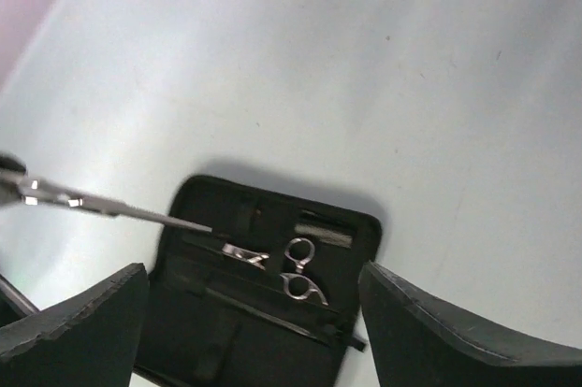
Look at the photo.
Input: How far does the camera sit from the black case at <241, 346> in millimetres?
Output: around 369 millimetres
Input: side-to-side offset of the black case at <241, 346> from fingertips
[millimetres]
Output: 12 millimetres to the left
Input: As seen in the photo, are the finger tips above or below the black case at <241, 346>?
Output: above
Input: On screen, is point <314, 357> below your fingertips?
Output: yes
